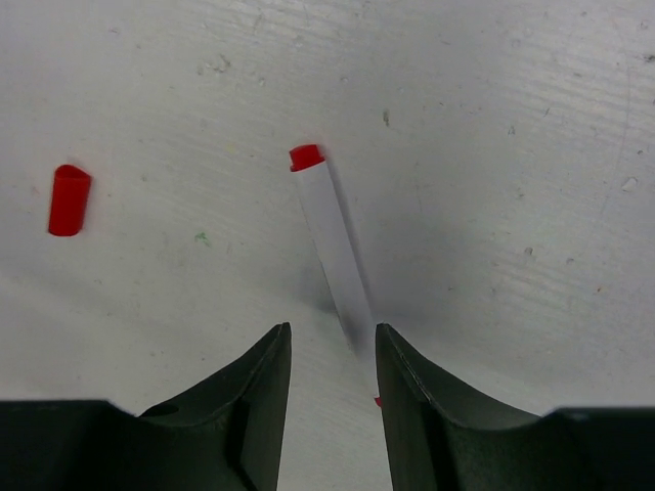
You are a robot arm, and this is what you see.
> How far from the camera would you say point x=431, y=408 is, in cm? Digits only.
7.3
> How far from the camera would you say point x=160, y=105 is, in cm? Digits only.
14.9
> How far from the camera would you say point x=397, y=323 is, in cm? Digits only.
16.0
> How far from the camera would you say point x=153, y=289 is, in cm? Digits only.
18.5
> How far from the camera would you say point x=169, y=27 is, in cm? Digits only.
13.7
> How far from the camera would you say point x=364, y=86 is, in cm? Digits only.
12.9
